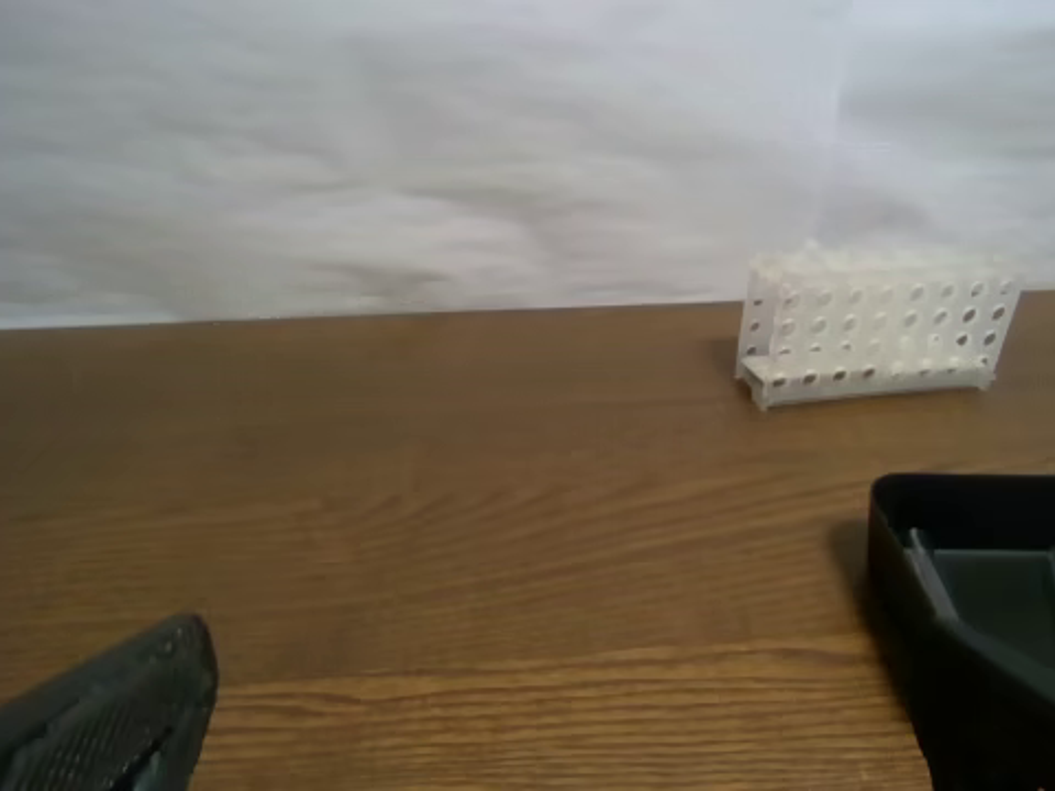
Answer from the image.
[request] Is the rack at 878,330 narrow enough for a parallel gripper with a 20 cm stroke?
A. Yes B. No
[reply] A
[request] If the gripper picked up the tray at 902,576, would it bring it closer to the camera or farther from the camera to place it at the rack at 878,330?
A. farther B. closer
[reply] A
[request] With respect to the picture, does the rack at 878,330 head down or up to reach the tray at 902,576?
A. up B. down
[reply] B
